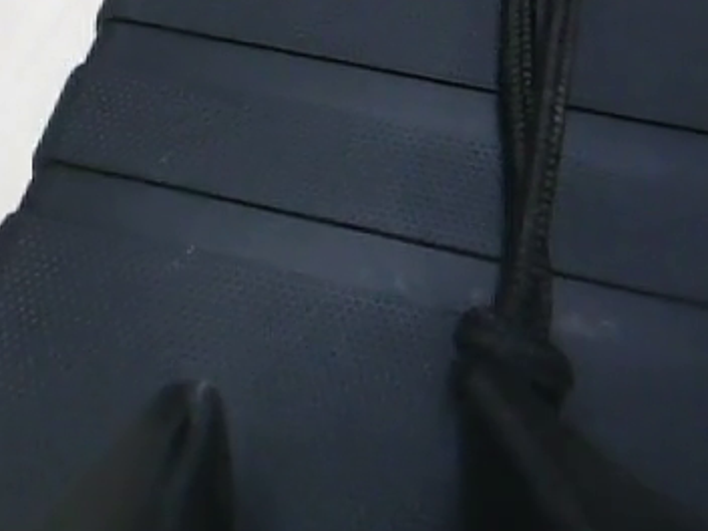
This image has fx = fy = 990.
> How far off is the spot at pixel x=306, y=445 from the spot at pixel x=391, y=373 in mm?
The vector from the spot at pixel x=391, y=373 to the spot at pixel x=306, y=445 has a length of 44 millimetres.
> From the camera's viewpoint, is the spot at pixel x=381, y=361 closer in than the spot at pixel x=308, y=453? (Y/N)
N
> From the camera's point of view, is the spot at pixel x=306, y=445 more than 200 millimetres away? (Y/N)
N
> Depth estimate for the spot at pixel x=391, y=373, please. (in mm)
The camera is separated from the spot at pixel x=391, y=373 by 139 millimetres.
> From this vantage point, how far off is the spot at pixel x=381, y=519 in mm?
The depth of the spot at pixel x=381, y=519 is 83 millimetres.
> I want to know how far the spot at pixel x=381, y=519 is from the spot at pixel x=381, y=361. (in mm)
The spot at pixel x=381, y=519 and the spot at pixel x=381, y=361 sit about 58 millimetres from each other.
